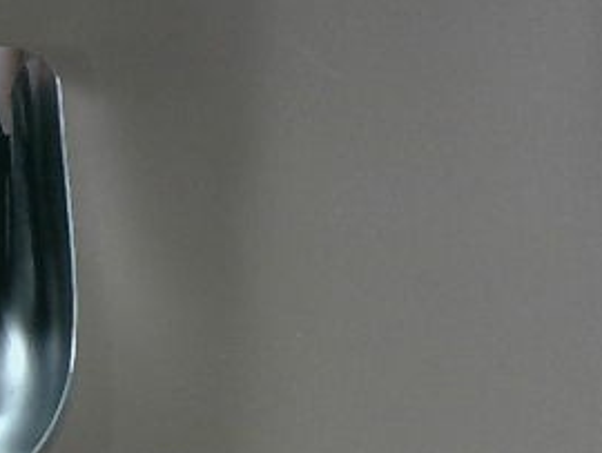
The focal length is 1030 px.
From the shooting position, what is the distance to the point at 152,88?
340 millimetres

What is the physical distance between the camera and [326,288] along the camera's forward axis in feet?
1.09

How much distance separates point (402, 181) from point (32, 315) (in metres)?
0.12

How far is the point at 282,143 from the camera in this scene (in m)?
0.34

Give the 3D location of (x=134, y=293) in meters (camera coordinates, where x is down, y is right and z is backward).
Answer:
(0.022, -0.053, -0.338)

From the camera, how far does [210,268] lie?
0.34 m

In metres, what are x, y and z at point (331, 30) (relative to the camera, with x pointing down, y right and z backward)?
(-0.063, 0.010, -0.334)

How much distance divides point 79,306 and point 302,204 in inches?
3.11

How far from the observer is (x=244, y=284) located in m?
0.34

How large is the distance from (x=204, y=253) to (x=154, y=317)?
0.086 ft

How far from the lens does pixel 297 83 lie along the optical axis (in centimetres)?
33.5

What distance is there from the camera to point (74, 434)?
33.9cm

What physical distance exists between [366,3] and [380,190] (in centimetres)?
6.0

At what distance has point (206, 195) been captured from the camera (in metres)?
0.34

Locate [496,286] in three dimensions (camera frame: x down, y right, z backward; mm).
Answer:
(19, 63, -327)

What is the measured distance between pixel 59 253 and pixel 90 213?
0.074 ft

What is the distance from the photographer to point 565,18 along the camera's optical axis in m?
0.33

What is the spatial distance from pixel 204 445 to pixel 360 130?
11.3 cm
